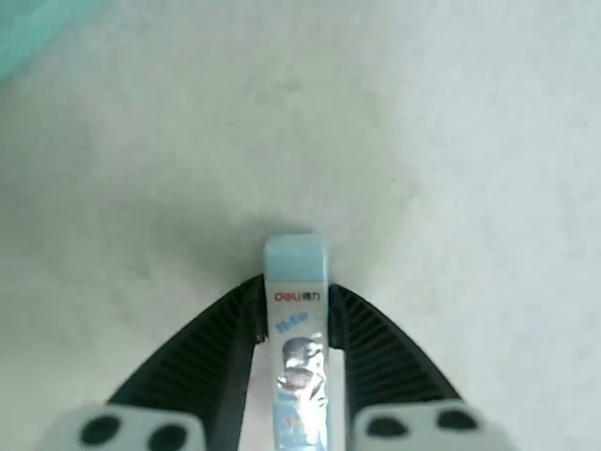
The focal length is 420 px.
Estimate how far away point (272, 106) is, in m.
0.13
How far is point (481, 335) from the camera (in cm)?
14.8
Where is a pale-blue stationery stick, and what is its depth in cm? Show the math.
Location: (297, 329)
Edges: (269, 342), (327, 341)
Size in pixels = sqrt((327 - 269)**2 + (342 - 341)**2) = 58 px
Real size ~ 1.7 cm
Distance from the camera = focal length * real size / size in pixels = 420 * 1.7 / 58 = 12.3 cm
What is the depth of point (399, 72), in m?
0.13
